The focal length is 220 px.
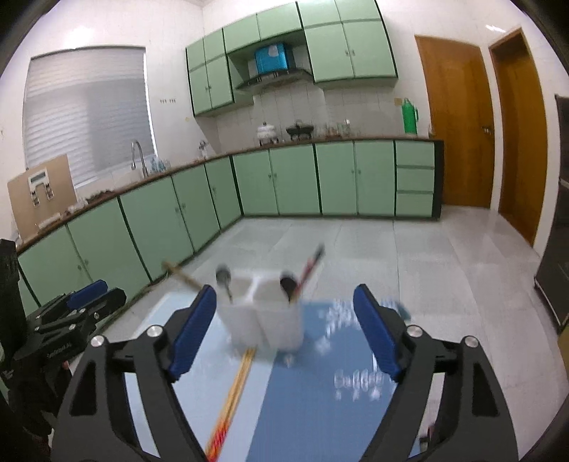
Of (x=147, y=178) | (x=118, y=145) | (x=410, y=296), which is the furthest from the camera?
(x=118, y=145)

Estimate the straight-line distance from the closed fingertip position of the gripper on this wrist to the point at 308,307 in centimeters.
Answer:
33.0

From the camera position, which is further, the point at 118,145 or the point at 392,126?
the point at 392,126

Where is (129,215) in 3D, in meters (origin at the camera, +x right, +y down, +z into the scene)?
(-1.072, -0.111, 1.218)

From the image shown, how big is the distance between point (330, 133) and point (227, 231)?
1442mm

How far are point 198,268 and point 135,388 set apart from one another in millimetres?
1429

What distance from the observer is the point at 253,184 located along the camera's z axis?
229.5cm

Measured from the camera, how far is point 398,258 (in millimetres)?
1354

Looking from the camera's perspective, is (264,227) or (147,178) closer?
(147,178)

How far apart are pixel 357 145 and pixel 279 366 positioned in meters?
1.815

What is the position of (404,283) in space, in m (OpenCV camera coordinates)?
(0.705, 0.303, 1.122)

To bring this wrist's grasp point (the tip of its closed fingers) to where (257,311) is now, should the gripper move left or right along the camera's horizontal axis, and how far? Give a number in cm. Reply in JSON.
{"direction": "left", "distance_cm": 4.1}

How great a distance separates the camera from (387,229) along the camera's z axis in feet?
5.767

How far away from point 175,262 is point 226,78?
1987mm

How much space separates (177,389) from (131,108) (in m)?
2.355

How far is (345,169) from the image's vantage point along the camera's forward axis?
1852 mm

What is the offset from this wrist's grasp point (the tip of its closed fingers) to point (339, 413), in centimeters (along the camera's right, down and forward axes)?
(7.5, 21.8, 8.8)

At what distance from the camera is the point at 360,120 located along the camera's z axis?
2.046 m

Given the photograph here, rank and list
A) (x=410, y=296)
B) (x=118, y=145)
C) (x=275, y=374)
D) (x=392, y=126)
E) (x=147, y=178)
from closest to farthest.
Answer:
(x=275, y=374) → (x=410, y=296) → (x=147, y=178) → (x=118, y=145) → (x=392, y=126)

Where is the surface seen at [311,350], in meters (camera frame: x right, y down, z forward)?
(0.046, 0.205, 0.335)

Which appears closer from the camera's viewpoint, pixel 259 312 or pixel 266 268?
pixel 259 312

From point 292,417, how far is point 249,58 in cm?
300.7

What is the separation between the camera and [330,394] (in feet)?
0.822

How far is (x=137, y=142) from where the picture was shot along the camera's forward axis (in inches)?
58.67

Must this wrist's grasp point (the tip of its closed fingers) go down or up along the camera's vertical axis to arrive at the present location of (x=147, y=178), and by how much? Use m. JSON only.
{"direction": "up", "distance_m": 0.430}

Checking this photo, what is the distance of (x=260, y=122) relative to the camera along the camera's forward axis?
2472 millimetres

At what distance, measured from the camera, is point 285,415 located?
0.749 feet
